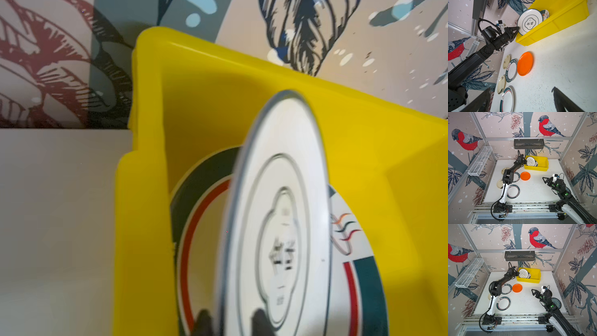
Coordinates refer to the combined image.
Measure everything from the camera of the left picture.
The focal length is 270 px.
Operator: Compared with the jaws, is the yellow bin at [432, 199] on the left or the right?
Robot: Right.
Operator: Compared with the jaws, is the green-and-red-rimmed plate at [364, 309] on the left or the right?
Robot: Right.
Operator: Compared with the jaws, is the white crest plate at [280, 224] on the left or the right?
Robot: Right.
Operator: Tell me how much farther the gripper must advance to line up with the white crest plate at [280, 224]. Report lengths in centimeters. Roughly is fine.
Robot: About 6 cm.
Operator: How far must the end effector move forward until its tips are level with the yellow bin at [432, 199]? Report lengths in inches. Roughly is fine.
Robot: About 8 in.
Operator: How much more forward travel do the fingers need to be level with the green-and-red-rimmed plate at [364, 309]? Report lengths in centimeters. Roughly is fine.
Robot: About 9 cm.
